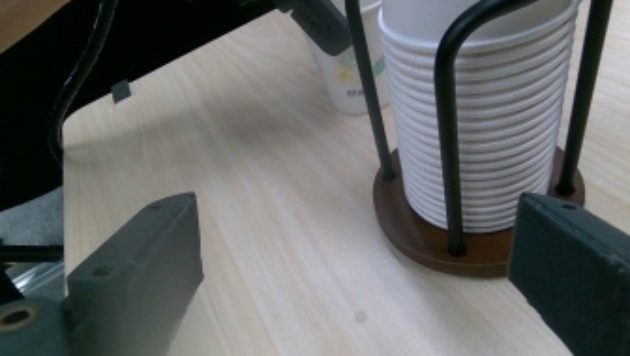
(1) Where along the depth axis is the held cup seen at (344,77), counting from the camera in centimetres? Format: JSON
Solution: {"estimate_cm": 29.4}
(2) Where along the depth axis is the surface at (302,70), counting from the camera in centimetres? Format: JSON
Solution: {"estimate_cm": 38.7}
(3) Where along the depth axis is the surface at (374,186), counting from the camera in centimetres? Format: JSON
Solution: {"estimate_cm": 23.9}
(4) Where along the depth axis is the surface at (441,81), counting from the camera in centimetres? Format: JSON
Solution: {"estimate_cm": 12.8}
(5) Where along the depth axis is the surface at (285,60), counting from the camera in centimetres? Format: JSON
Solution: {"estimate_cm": 40.9}
